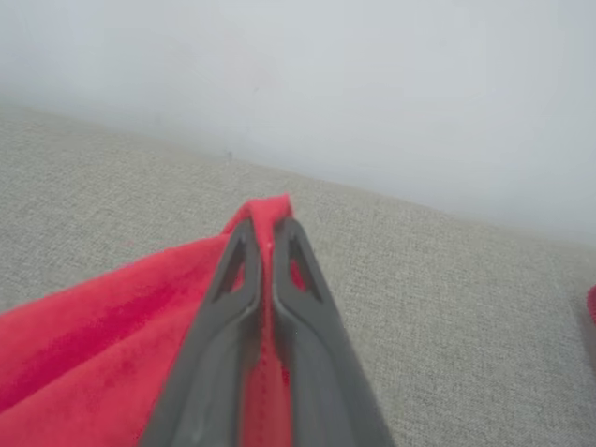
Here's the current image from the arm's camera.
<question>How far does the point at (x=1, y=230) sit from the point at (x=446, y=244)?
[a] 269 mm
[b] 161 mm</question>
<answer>[a] 269 mm</answer>
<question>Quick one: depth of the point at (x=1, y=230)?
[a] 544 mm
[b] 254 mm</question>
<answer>[b] 254 mm</answer>
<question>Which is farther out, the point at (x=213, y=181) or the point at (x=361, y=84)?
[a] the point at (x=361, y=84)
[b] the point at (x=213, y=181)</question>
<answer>[a] the point at (x=361, y=84)</answer>
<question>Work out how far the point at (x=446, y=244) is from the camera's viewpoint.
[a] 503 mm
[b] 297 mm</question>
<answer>[b] 297 mm</answer>
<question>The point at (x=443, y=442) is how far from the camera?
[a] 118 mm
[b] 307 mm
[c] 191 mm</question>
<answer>[c] 191 mm</answer>
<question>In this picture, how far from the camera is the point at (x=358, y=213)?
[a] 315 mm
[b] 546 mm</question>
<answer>[a] 315 mm</answer>
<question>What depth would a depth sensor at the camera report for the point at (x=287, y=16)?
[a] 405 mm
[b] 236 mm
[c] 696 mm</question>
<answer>[a] 405 mm</answer>
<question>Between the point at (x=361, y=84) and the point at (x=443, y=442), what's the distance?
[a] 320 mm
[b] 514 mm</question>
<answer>[a] 320 mm</answer>
